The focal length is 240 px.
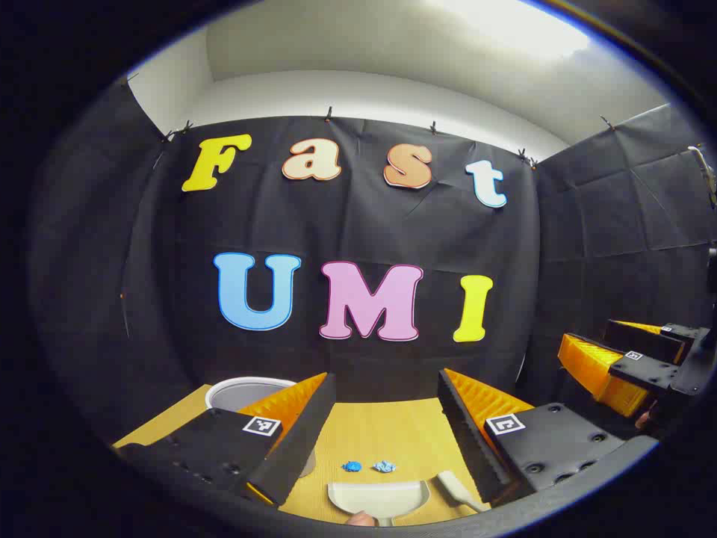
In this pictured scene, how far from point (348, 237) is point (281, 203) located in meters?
0.259

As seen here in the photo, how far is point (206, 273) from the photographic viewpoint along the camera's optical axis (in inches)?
27.84

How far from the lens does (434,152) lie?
32.63 inches

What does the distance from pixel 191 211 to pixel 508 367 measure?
58.03 inches

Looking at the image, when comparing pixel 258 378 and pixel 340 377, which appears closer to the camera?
pixel 258 378

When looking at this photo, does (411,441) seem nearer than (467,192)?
Yes

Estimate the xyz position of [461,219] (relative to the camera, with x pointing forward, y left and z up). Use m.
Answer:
(0.806, -0.375, 0.211)

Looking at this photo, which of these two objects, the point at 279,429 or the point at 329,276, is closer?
the point at 279,429

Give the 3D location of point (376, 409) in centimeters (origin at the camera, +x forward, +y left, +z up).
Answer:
(68.0, -4.9, -53.8)

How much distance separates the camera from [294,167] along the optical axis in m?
0.751

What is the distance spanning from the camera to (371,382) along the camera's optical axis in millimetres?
716

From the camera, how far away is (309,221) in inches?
28.75

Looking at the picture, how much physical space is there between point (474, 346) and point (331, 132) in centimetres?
106.7

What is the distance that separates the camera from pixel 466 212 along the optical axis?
0.812 metres

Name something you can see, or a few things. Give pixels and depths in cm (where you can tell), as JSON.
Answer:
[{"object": "wooden desktop", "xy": [384, 433], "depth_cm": 53.1}, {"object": "pale dustpan", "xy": [377, 498]}, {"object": "white round garbage bin", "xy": [243, 392], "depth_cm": 41.5}]

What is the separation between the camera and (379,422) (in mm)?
596

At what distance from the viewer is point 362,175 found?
76.7 cm

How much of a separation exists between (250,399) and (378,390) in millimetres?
452
